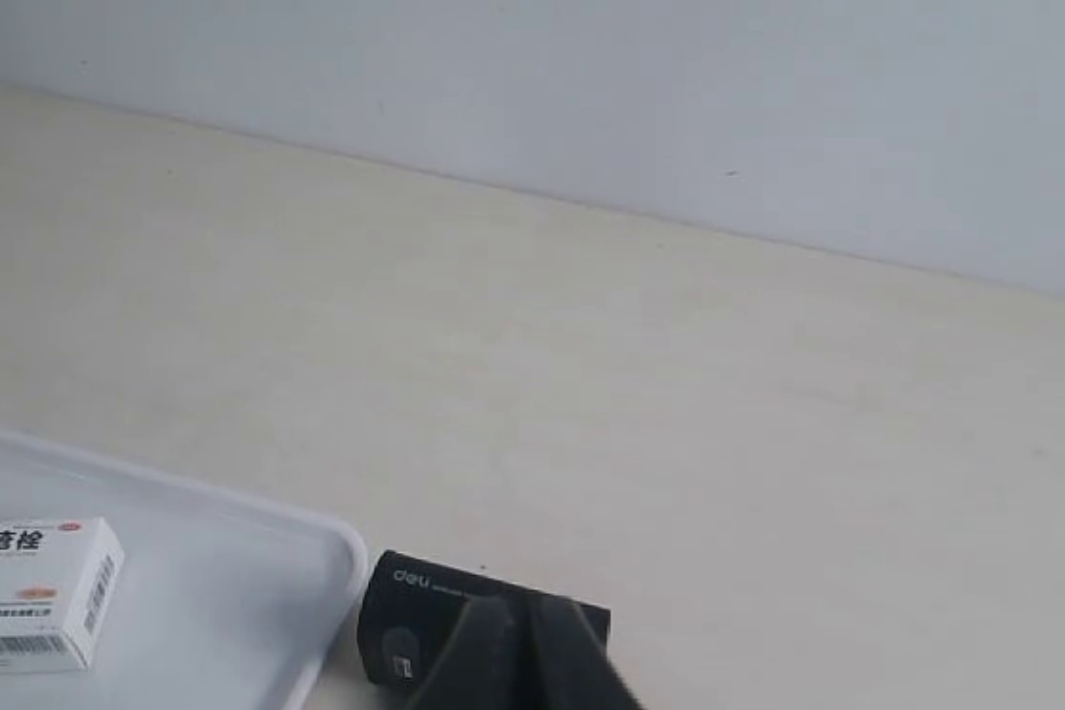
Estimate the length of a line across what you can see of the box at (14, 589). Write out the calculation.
Physical size ≈ 6.4 cm
Endpoints: (12, 521), (18, 670)
Apparent size = √((18 − 12)² + (670 − 521)²) = 149 px
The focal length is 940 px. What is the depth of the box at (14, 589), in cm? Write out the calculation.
Depth = focal length × physical size ÷ apparent size = 940 × 6.4 ÷ 149 = 40.4 cm
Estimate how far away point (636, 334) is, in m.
0.561
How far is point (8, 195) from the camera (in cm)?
66.7
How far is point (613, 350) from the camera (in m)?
0.551
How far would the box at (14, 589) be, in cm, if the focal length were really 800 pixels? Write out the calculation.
Depth = focal length × physical size ÷ apparent size = 800 × 6.4 ÷ 149 = 34.4 cm
